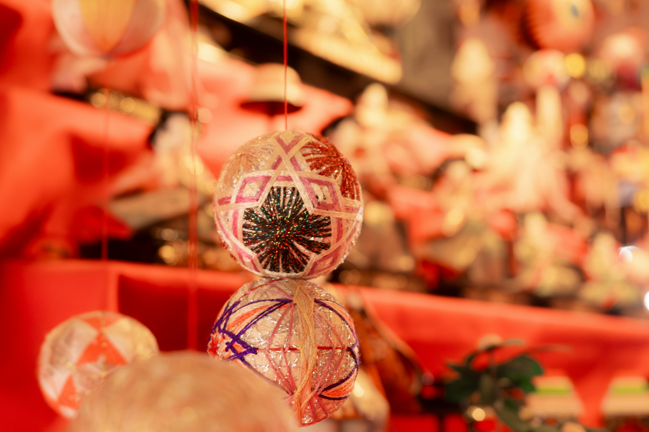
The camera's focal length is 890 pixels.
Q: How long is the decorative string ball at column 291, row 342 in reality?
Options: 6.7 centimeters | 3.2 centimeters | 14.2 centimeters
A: 6.7 centimeters
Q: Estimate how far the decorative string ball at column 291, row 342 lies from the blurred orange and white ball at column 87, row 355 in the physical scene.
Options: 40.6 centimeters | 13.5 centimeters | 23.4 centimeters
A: 13.5 centimeters
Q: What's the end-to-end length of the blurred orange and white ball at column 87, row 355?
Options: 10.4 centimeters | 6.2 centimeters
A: 6.2 centimeters
